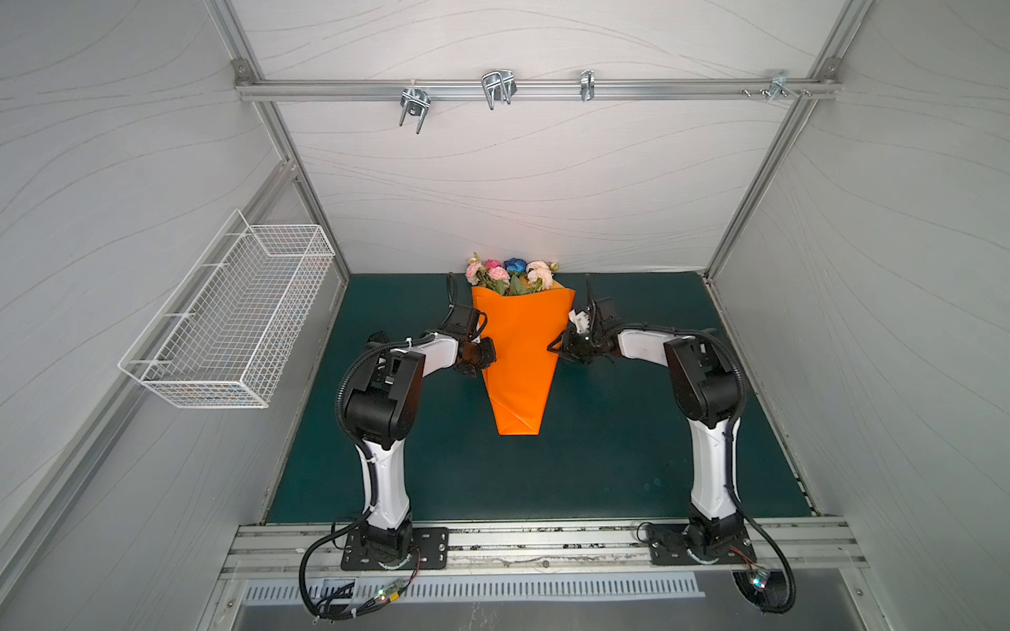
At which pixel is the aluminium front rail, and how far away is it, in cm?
(254, 549), 76.3 cm
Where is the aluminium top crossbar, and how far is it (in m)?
(248, 90), 0.791 m
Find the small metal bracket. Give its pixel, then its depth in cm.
(587, 87), 80.4 cm
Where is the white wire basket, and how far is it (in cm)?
(228, 335), 69.6 cm
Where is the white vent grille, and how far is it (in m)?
(389, 591), 0.694 m
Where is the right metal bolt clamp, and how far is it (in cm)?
(778, 84), 78.4 cm
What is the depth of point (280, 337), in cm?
63.9
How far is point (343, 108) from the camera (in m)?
0.88
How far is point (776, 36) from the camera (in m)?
0.78
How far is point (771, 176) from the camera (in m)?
0.99
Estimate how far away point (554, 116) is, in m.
0.89
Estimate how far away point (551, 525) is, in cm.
78.8
